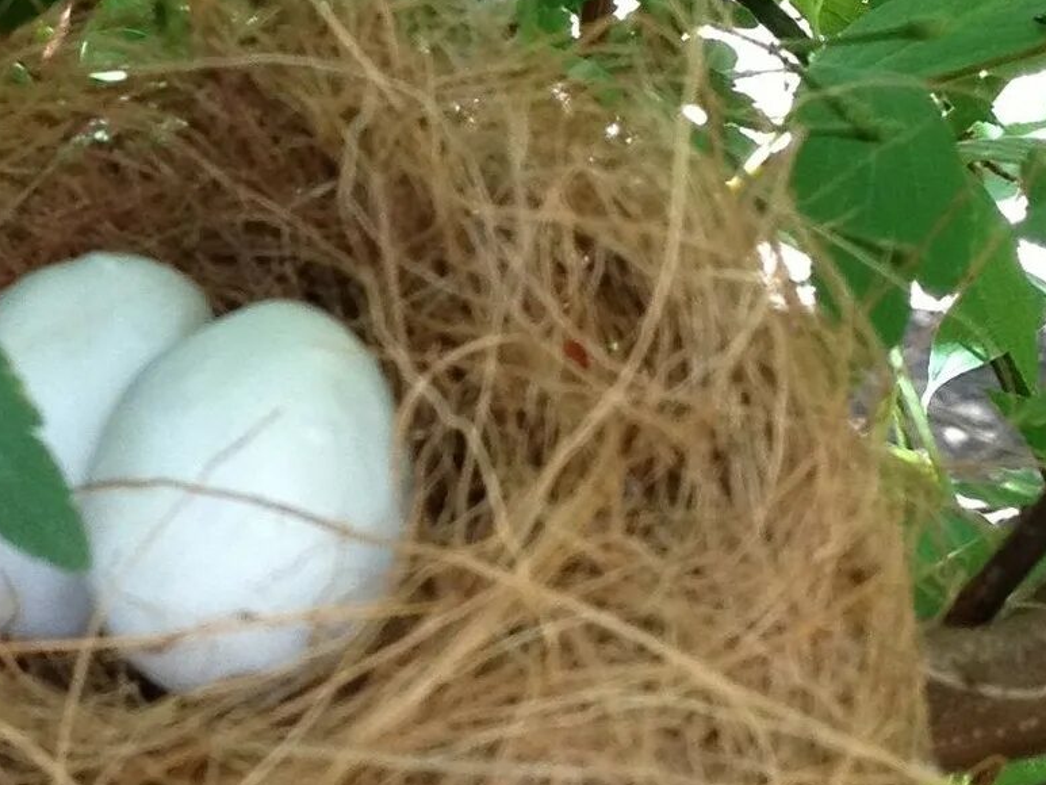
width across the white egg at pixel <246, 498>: 1.0 inches
